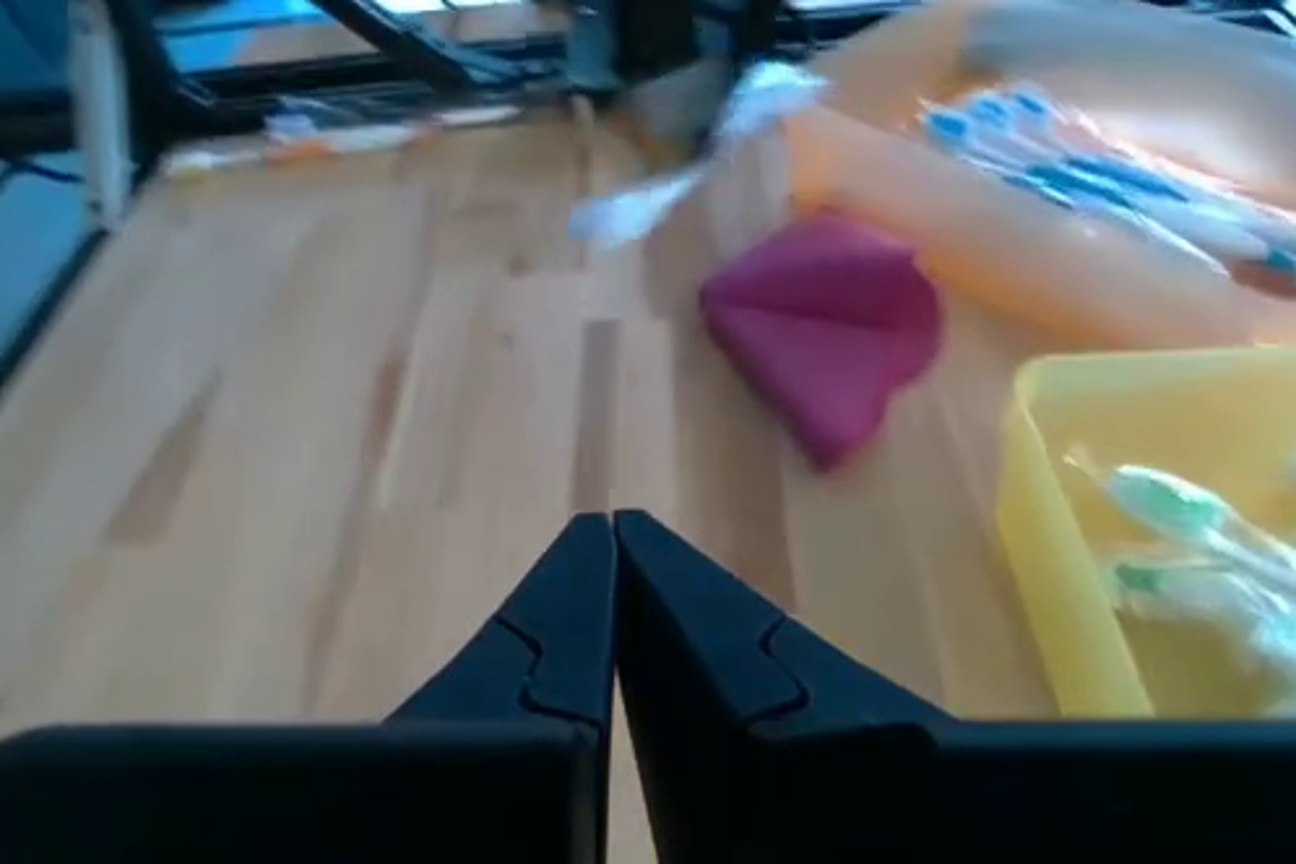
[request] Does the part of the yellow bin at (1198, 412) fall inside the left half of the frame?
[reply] no
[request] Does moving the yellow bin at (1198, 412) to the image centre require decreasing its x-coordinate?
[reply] yes
